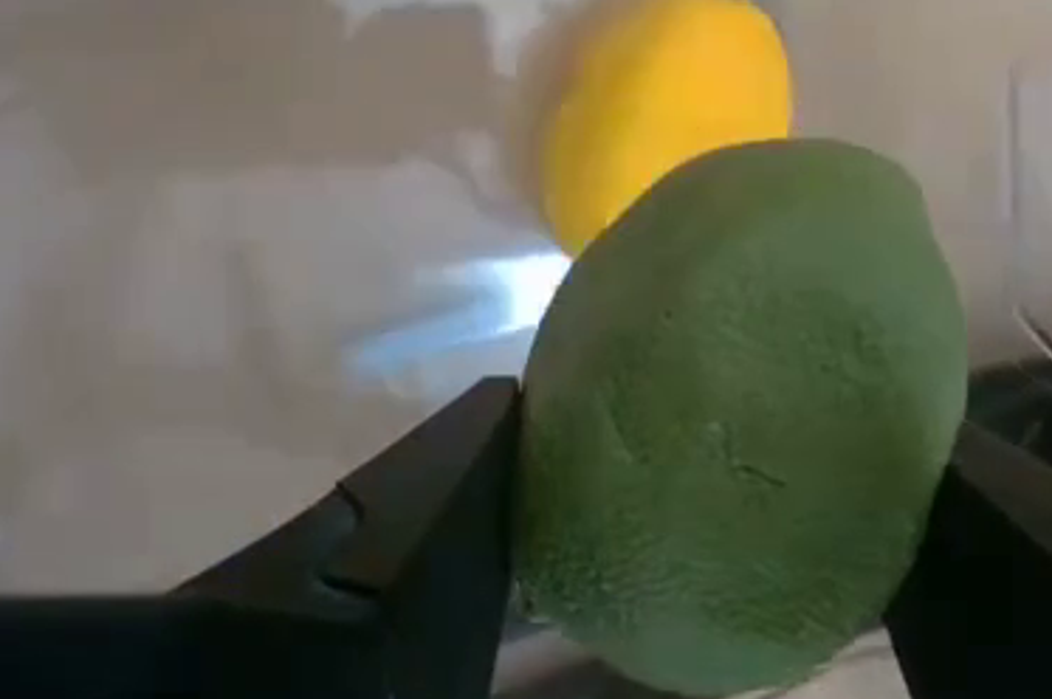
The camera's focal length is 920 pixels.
If the arm drove the camera straight at either of the yellow lemon or the rounded green toy fruit seen at 748,373 at the same speed, which would leave less time to stop before impact?
=> the rounded green toy fruit
Would the rounded green toy fruit seen at 748,373 need a longer hook than the yellow lemon to pull it in to the camera?
=> no
